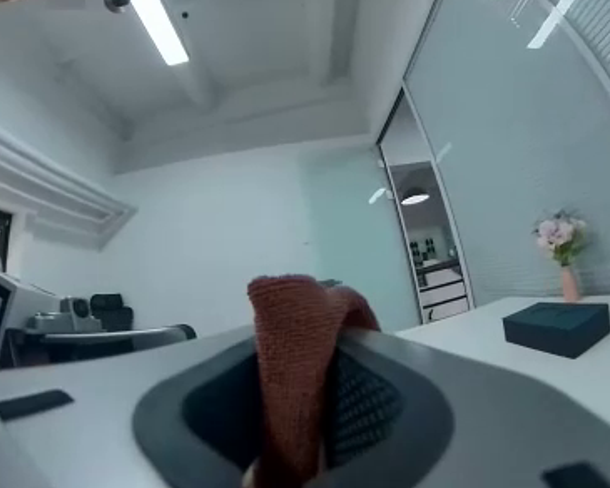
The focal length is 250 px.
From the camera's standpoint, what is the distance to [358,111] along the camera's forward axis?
2.617 meters

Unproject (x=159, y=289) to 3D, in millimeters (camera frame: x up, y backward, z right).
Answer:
(-496, -2324, -1433)

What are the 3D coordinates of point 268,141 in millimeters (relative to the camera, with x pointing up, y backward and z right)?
(1109, -2555, -402)

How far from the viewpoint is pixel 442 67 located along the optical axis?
113.0 cm

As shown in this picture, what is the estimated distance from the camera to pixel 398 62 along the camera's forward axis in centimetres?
153.6

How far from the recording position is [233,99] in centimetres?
265.2

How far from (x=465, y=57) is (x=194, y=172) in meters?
2.559

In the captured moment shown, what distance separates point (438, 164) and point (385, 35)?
3.895 feet

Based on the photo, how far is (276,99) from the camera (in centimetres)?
264.9

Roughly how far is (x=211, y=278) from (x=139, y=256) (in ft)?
2.765

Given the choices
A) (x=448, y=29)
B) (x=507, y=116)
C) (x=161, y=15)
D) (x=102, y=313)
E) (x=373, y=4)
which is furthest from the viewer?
(x=102, y=313)

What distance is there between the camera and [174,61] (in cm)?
151.9

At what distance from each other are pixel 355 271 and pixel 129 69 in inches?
122.69

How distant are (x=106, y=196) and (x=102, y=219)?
581 mm

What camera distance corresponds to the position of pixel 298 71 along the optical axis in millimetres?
2588

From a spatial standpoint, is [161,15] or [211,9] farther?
[211,9]

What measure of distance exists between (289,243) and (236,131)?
1.416 m

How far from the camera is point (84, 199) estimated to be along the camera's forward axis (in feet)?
6.284

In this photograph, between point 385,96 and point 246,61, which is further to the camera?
point 246,61

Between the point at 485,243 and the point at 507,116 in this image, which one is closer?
the point at 507,116

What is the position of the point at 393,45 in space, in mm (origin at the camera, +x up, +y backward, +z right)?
(1496, -1508, 705)

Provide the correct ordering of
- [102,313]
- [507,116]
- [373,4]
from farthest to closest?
[102,313]
[373,4]
[507,116]

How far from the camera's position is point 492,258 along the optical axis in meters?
1.179
